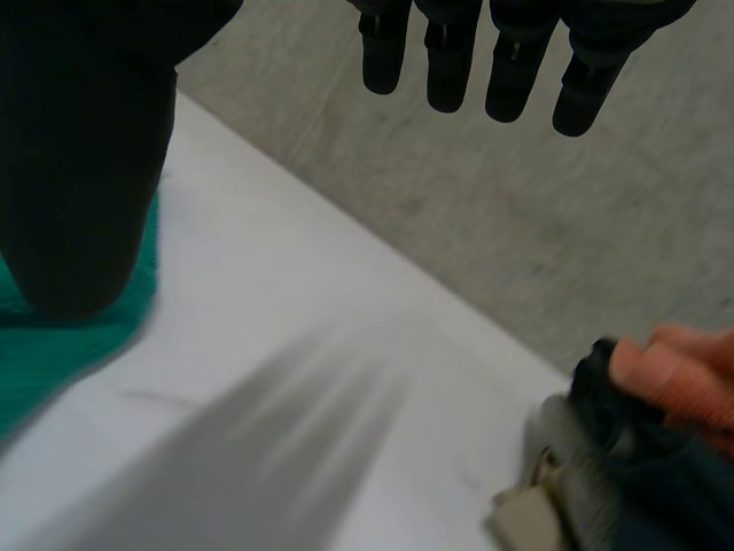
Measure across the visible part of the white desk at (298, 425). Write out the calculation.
Real size ~ 24.4 cm
Edges: (134, 343), (485, 519)
Size in the image = sqrt((485 - 134)**2 + (519 - 343)**2) = 393 px
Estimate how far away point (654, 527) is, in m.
0.215
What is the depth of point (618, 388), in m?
0.287
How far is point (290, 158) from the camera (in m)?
0.734
